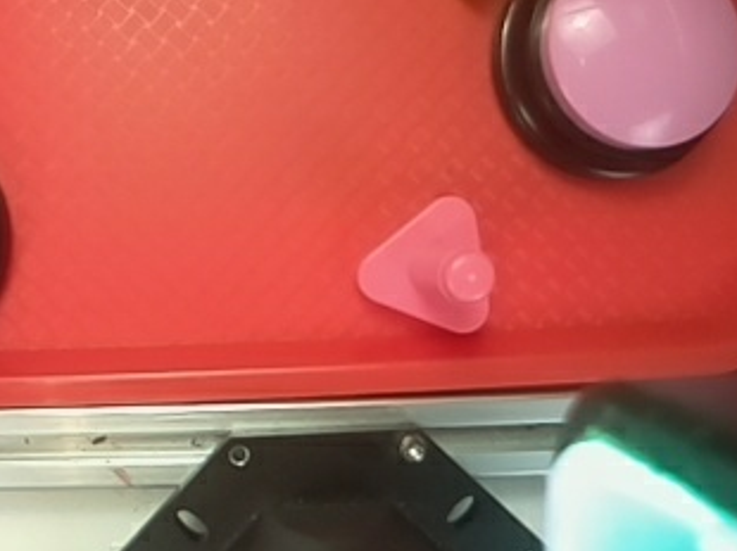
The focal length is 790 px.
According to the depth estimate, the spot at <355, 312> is 31 cm from the camera.
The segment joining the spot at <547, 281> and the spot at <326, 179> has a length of 10 cm.
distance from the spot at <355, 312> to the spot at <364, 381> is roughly 3 cm
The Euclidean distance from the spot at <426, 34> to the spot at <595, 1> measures 6 cm.
